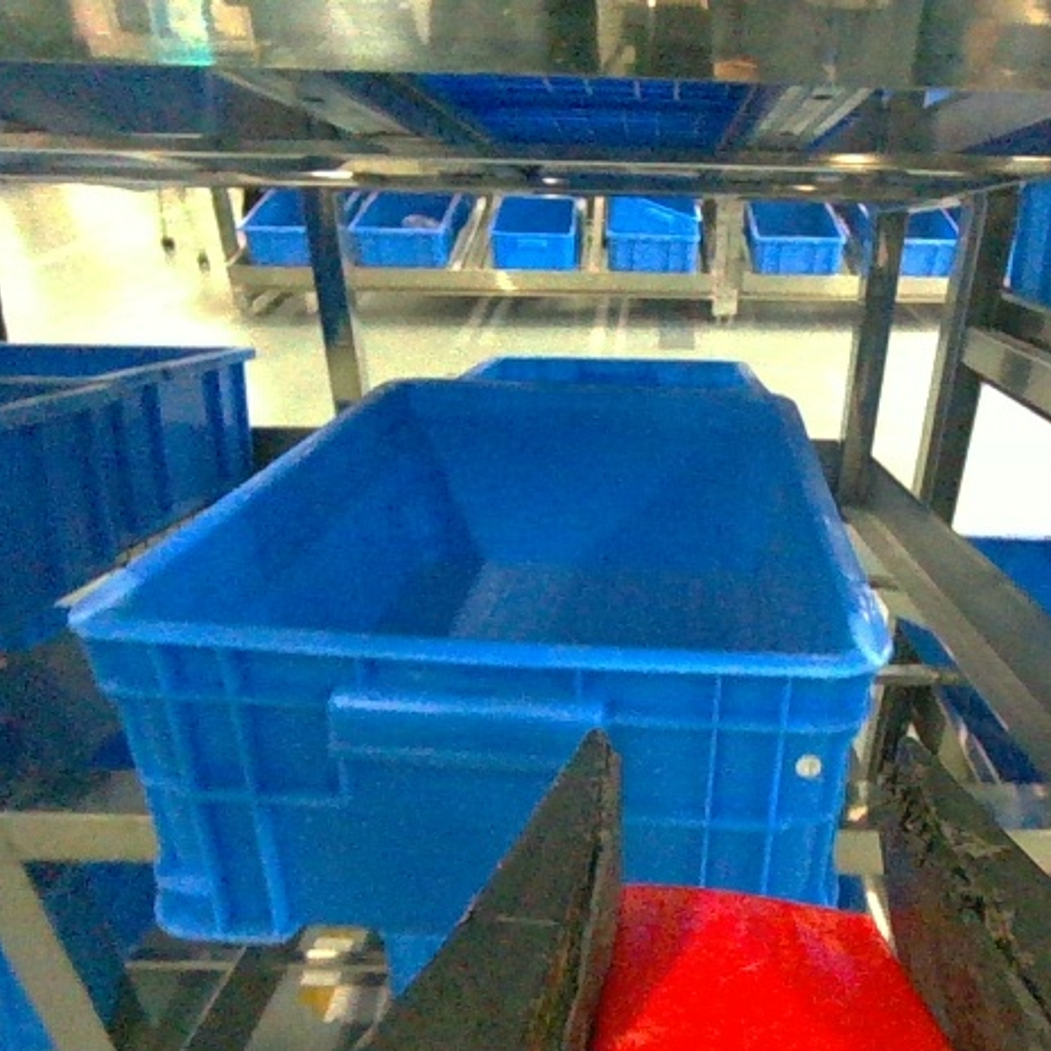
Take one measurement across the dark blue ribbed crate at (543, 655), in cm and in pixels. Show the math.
True size ≈ 31.5 cm
Opposite edges: (127, 736), (870, 593)
Apparent size = √((870 - 127)² + (736 - 593)²) = 757 px
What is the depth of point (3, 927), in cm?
57.5
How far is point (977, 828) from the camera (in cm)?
8.1
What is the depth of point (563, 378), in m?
1.089
